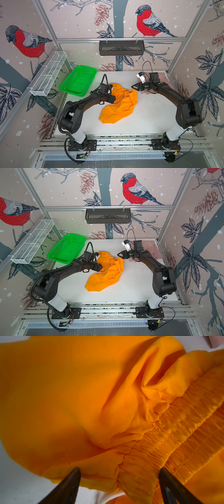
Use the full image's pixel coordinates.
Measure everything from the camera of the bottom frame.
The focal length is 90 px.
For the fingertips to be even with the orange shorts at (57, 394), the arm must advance 4.3cm.
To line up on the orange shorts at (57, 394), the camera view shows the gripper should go up.
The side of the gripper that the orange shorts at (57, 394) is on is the left.
